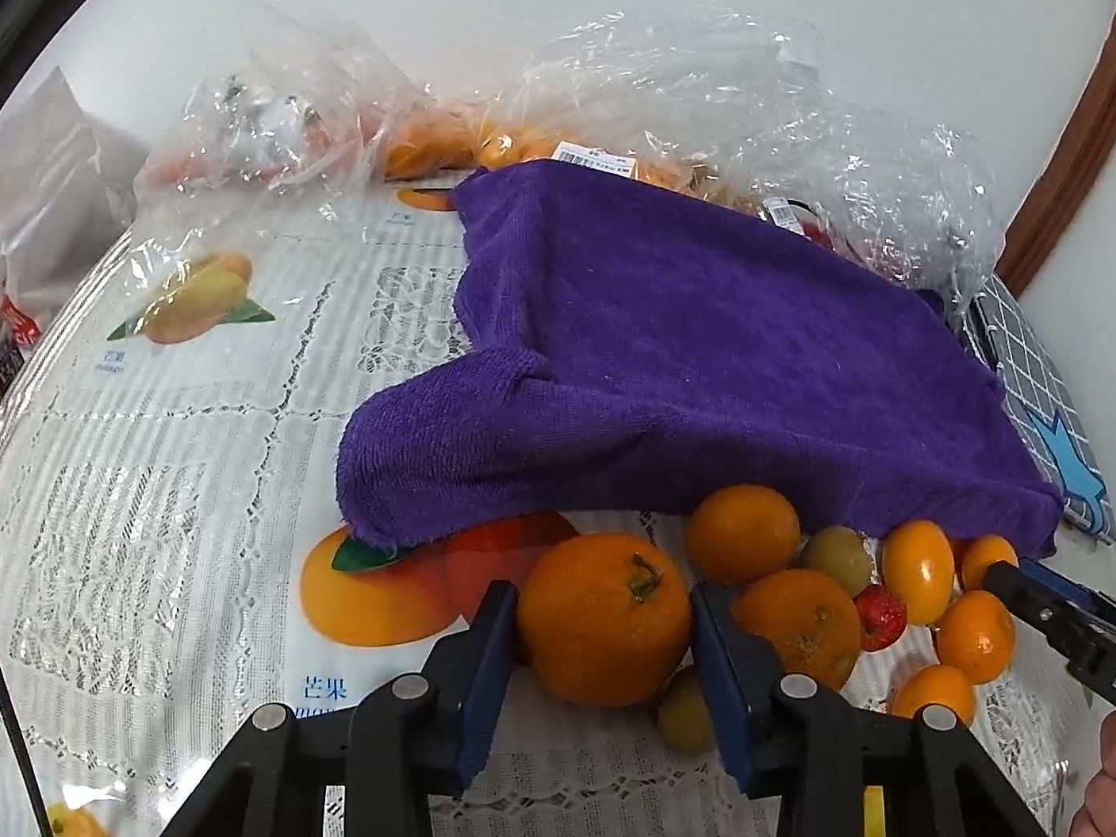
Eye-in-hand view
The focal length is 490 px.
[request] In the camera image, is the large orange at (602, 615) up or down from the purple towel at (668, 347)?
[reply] down
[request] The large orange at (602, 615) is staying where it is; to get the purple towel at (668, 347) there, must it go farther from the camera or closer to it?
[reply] closer
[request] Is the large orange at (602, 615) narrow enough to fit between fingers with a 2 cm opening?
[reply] no
